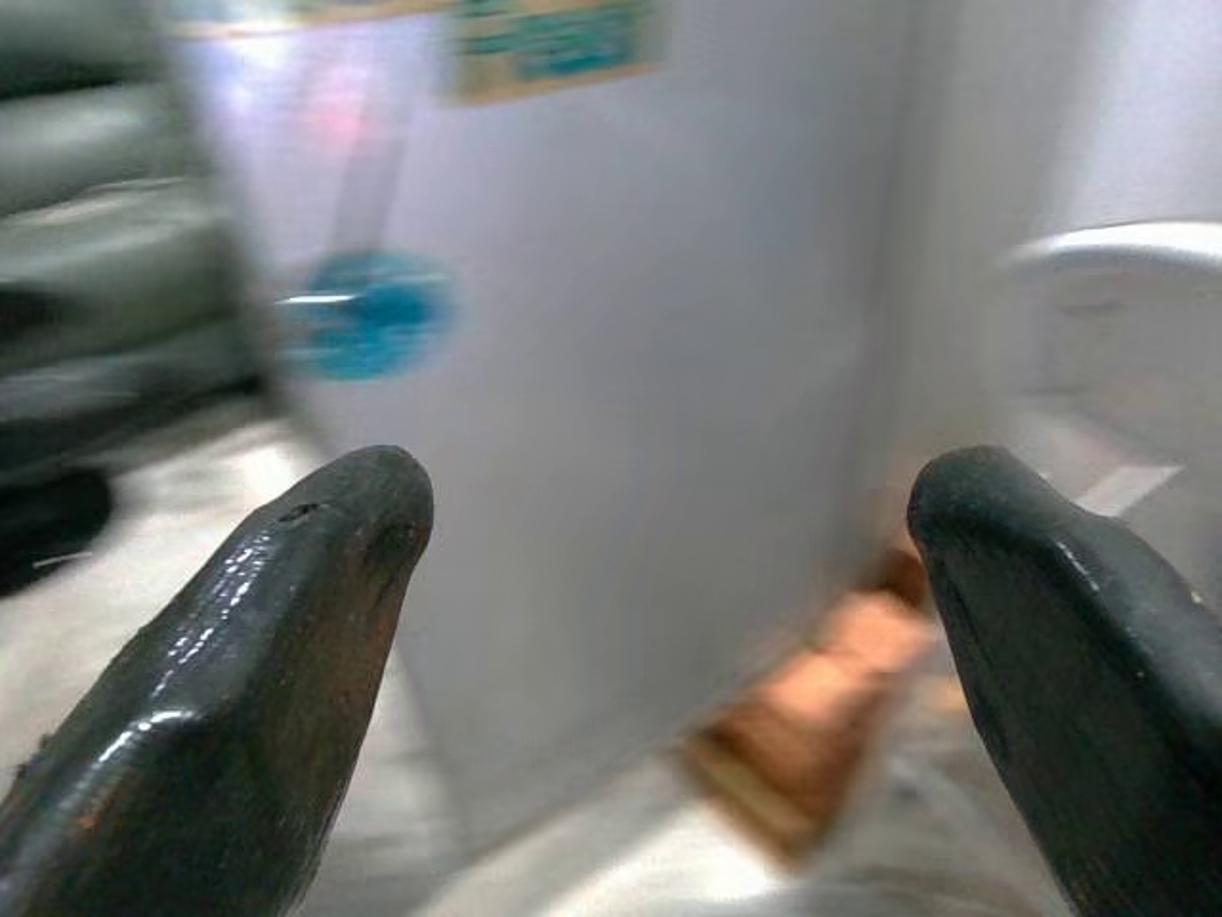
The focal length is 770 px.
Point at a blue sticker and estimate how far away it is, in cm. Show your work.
Position in the image: (375, 314)
Endpoints: (297, 323), (450, 305)
Apparent size = sqrt((450 - 297)^2 + (323 - 305)^2) = 154 px
True size: about 7.8 cm
Depth = focal length * true size / apparent size = 770 * 7.8 / 154 = 39.0 cm
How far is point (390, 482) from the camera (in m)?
0.088
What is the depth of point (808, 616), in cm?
88.8
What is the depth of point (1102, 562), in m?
0.069
